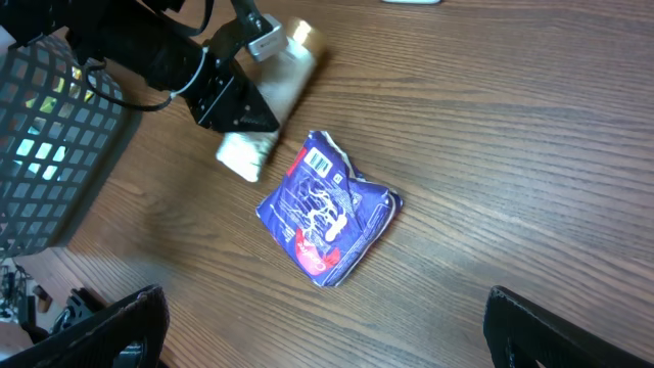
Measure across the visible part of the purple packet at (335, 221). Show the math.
Physical size ≈ 12.2 cm
Edges: (284, 176), (367, 249)
Size in the image = sqrt((367 - 284)^2 + (249 - 176)^2) = 111 px
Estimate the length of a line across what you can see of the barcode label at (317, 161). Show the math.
Physical size ≈ 3.1 cm
Edges: (308, 153), (328, 171)
Size in the image = sqrt((328 - 308)^2 + (171 - 153)^2) = 27 px
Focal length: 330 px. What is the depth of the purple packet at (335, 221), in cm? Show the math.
Depth = focal length * physical size / size in the image = 330 * 12.2 / 111 = 36.3 cm
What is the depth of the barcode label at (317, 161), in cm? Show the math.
Depth = focal length * physical size / size in the image = 330 * 3.1 / 27 = 37.9 cm
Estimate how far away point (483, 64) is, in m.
0.36
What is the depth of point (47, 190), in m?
0.55
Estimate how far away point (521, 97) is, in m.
0.34
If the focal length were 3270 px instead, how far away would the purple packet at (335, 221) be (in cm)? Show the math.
Depth = focal length * physical size / size in the image = 3270 * 12.2 / 111 = 359.4 cm
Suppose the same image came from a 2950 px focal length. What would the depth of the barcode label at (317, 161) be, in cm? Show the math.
Depth = focal length * physical size / size in the image = 2950 * 3.1 / 27 = 338.7 cm
